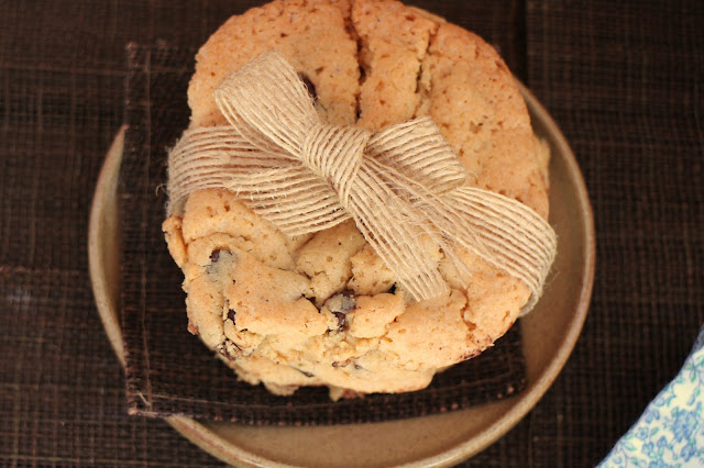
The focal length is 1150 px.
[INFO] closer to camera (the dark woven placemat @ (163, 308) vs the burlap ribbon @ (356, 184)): The burlap ribbon.
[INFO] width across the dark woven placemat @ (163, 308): 4.1 inches.
